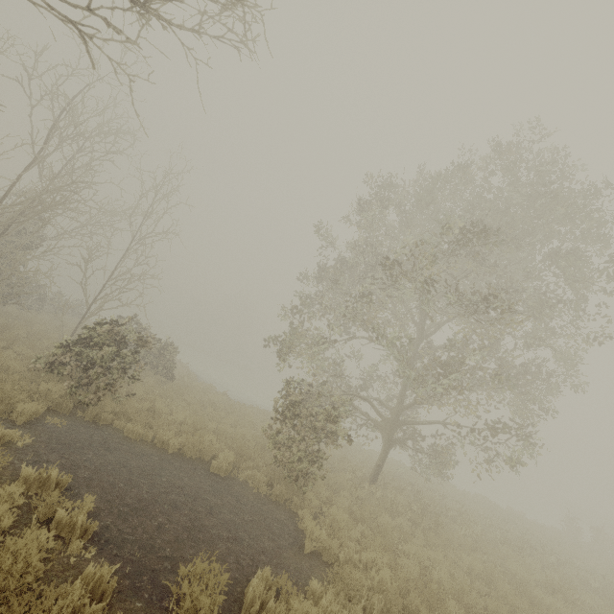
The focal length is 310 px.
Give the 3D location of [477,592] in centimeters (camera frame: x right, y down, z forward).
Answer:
(428, 718, 772)

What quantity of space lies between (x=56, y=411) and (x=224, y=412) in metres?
6.78

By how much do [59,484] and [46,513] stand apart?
79cm

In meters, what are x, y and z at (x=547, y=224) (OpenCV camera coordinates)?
(8.75, -3.02, 11.18)

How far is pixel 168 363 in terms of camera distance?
16938 mm

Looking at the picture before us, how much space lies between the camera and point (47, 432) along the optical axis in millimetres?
7133

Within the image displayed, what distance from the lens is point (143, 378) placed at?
587 inches

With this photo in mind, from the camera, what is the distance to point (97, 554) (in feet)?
14.4

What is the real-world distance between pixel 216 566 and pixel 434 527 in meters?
8.91

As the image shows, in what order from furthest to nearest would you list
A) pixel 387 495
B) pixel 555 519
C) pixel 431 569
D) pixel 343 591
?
pixel 555 519
pixel 387 495
pixel 431 569
pixel 343 591

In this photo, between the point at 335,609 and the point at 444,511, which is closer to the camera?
the point at 335,609

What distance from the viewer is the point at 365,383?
16.5 m

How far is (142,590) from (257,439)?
782cm

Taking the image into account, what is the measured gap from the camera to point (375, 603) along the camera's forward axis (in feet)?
16.9

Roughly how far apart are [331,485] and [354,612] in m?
5.86

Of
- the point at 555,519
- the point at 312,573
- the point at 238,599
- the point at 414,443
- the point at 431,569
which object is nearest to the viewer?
the point at 238,599

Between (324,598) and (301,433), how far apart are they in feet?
14.9

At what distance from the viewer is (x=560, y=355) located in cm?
1198

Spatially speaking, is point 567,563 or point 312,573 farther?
point 567,563

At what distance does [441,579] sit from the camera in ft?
23.0

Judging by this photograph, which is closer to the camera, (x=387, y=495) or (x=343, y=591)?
(x=343, y=591)
